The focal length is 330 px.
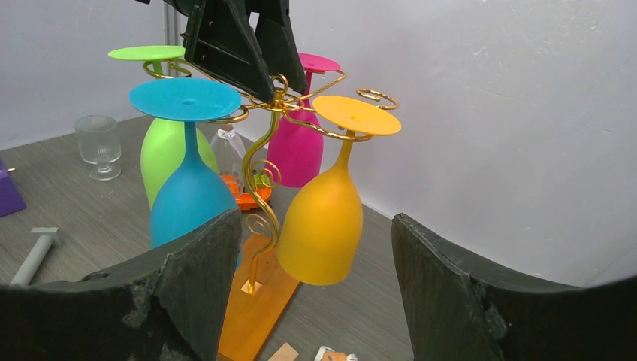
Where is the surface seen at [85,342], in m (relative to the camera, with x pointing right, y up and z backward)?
(-0.042, -0.029, -0.057)

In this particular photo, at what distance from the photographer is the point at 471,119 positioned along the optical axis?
604mm

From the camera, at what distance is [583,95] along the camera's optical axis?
0.505 metres

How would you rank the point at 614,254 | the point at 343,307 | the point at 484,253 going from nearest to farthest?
1. the point at 343,307
2. the point at 614,254
3. the point at 484,253

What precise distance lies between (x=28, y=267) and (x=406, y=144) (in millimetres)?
664

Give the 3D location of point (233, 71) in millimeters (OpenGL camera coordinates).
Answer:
(-78, 98, -288)

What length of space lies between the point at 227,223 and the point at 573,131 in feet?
2.010

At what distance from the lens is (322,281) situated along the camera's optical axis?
31.9 cm

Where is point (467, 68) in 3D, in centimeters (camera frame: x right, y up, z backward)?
(26.3, 20.1, -57.7)

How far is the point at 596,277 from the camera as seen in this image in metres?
0.578

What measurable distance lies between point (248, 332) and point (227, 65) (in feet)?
1.131

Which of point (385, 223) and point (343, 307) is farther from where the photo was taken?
point (385, 223)

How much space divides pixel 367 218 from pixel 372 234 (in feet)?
0.166

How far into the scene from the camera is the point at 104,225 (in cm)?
55.6

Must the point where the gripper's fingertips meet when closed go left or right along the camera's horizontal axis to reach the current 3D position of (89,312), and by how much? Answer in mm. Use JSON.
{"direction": "left", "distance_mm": 36}

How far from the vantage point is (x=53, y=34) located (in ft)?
2.281

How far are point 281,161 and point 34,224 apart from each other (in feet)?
1.425

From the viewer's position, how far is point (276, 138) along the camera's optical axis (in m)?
0.447

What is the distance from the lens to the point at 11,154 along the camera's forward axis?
64.7 cm

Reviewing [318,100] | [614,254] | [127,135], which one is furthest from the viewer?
[127,135]

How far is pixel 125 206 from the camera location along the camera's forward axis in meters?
0.602

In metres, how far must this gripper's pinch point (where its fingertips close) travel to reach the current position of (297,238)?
0.169

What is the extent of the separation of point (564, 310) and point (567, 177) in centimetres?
64.4

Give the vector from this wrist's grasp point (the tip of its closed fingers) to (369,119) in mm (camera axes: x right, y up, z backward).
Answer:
(42, 66, -110)

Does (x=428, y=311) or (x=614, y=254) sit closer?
(x=428, y=311)

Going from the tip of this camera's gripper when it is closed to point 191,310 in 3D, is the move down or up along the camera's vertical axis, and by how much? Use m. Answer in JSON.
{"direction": "down", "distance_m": 0.021}

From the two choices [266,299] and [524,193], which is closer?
[266,299]
